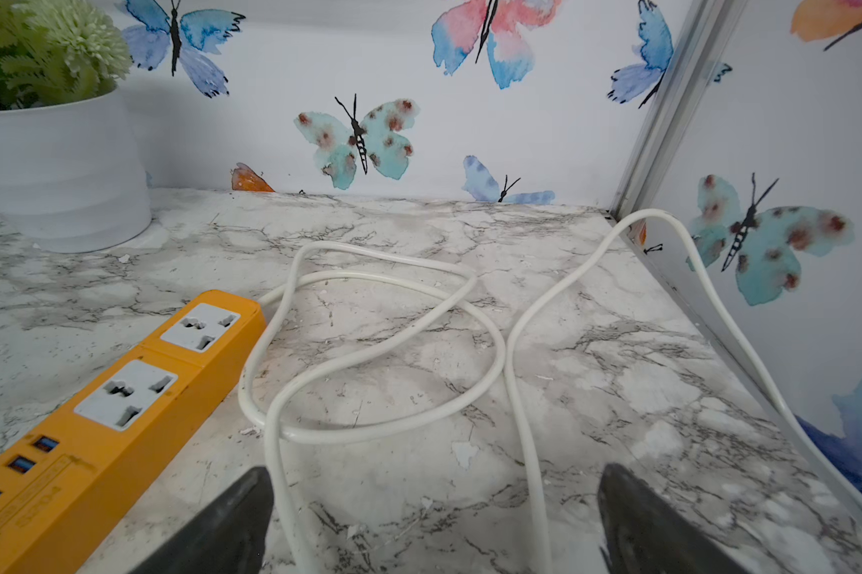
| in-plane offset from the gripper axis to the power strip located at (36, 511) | left: 0.156 metres, then down: 0.043 metres |
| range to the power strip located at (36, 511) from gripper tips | 0.163 metres |
